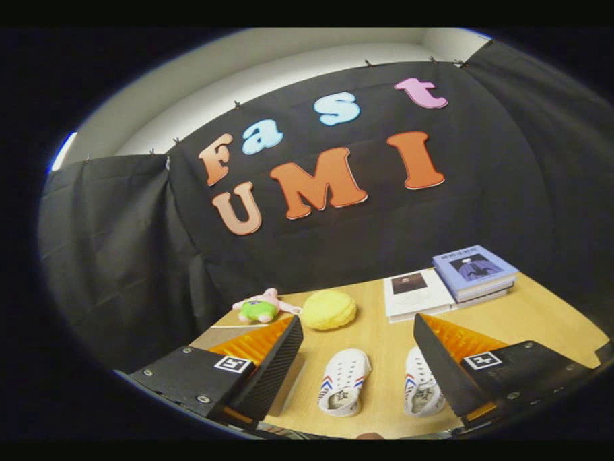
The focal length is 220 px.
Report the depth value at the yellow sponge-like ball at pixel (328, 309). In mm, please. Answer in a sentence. The camera sees the yellow sponge-like ball at pixel (328, 309) at a depth of 529 mm.
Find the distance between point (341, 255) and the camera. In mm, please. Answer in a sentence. Measured from the camera, point (341, 255) is 945 mm away.
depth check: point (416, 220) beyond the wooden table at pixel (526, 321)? Yep.
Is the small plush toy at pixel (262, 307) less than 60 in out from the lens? Yep.
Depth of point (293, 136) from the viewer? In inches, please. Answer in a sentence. Looking through the camera, point (293, 136) is about 35.9 in away.
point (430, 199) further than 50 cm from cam Yep.
